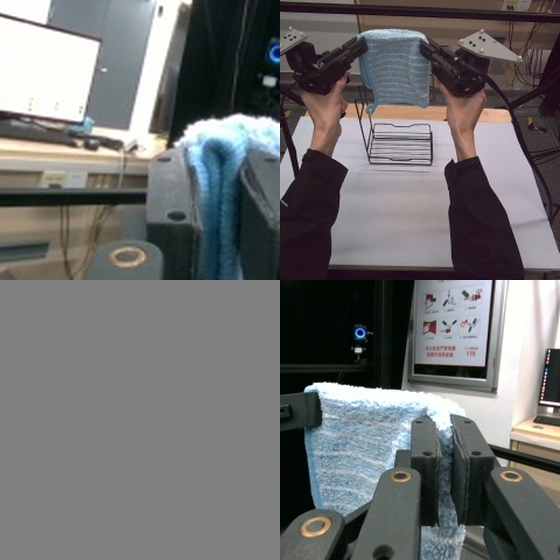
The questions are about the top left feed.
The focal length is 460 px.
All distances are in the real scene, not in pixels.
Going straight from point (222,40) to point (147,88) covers 12.2 ft.
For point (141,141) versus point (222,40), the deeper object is point (141,141).
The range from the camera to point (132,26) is 15.8 ft.
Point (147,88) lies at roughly 16.7 ft from the camera.
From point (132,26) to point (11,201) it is 12.9 ft.
